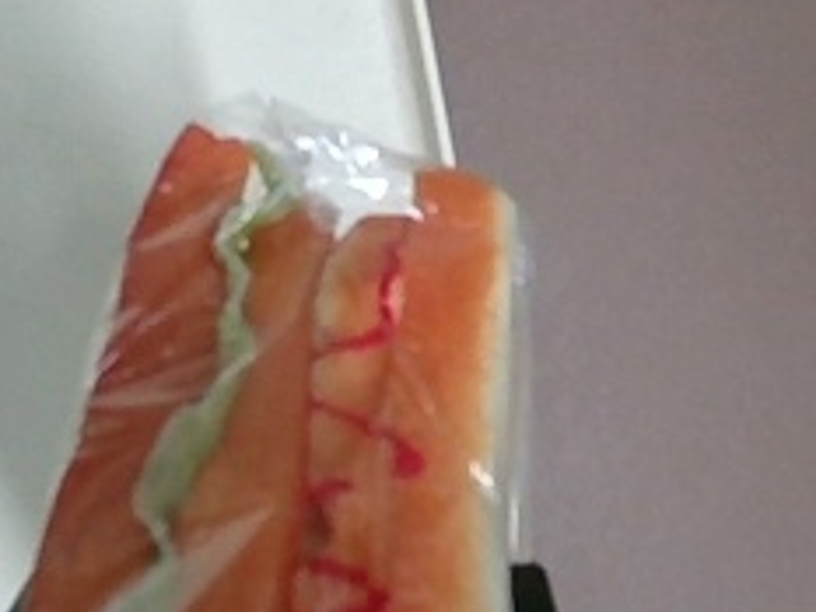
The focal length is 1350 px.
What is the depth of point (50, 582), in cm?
13.4
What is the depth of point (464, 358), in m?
0.15
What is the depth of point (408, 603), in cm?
12.5
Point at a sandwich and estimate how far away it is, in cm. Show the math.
Location: (271, 578)
Edge pixels: (42, 547), (507, 568)
Apparent span = sqrt((507 - 42)^2 + (568 - 547)^2) = 465 px
Real span ≈ 4.7 cm
Distance = focal length * real span / apparent span = 1350 * 4.7 / 465 = 13.6 cm
